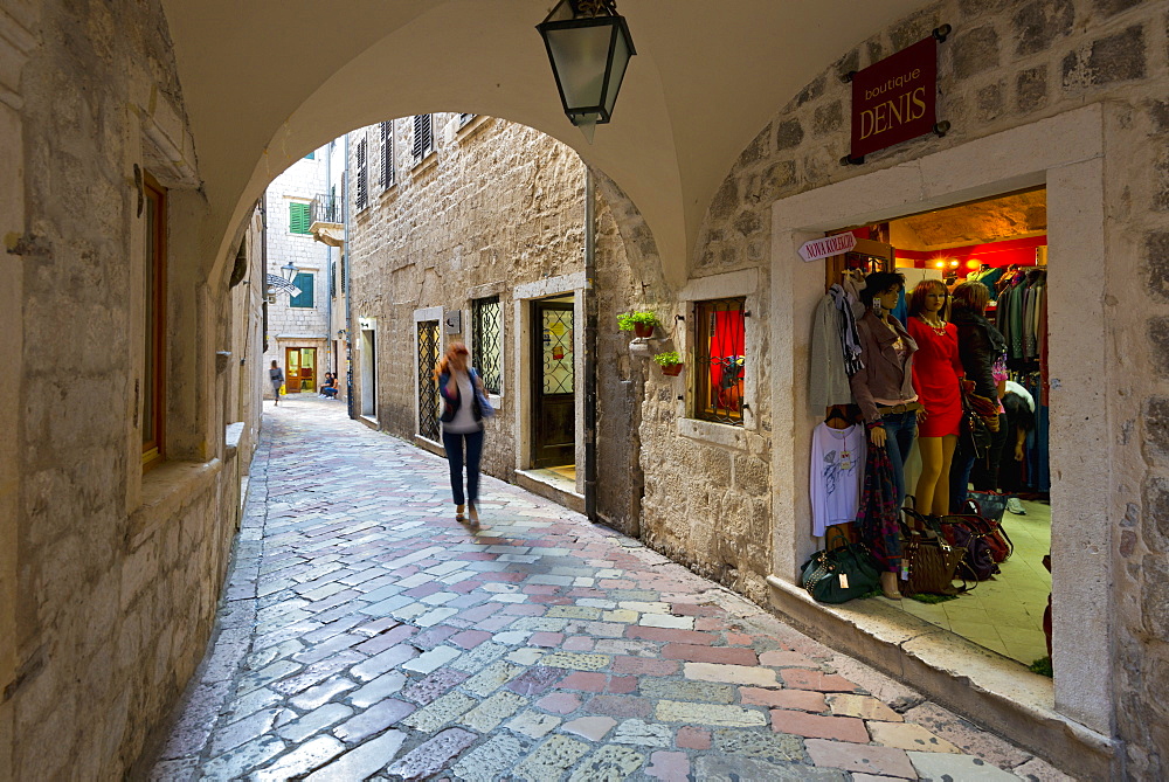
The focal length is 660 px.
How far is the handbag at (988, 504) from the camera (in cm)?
412.1
